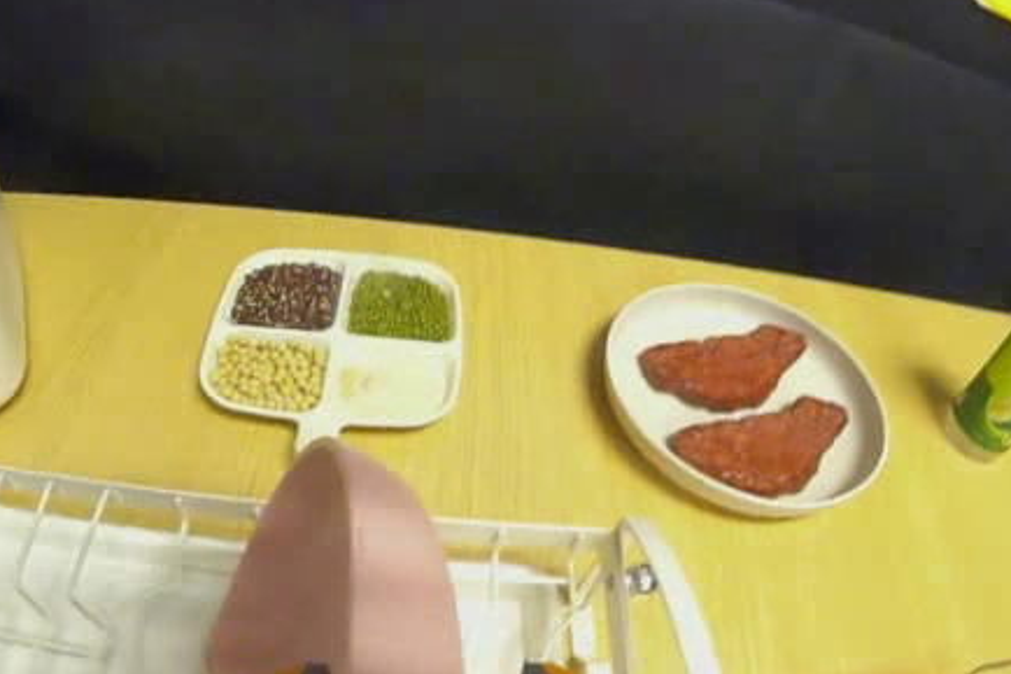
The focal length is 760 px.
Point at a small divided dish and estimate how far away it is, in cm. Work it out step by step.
Pixel: (294, 367)
Opposite edges: (201, 348), (462, 348)
Size in pixels = 462 - 201 = 261 px
Physical size ~ 16.4 cm
Distance from the camera = focal length * physical size / size in pixels = 760 * 16.4 / 261 = 47.8 cm
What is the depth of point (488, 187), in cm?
64.6
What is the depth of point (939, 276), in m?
0.77
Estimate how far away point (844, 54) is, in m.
0.55
